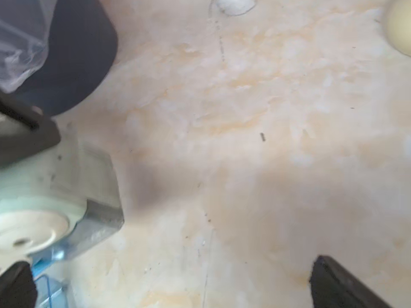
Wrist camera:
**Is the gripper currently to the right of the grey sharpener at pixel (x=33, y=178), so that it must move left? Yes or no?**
Yes

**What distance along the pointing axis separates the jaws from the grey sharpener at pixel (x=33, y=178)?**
0.059 metres

